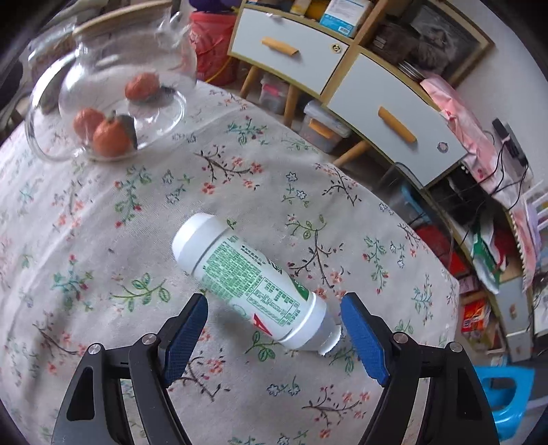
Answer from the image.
From the viewpoint of this photo, point (268, 67) is 19.4 inches away.
The vector from point (235, 242) to point (203, 156) has a length of 3.7 inches.
Between point (259, 207) and point (223, 310), the one lying at greater depth is point (259, 207).
A straight line from point (174, 177) to point (168, 302) would be 3.6 inches long.
The depth at point (174, 177) is 5.7 inches.
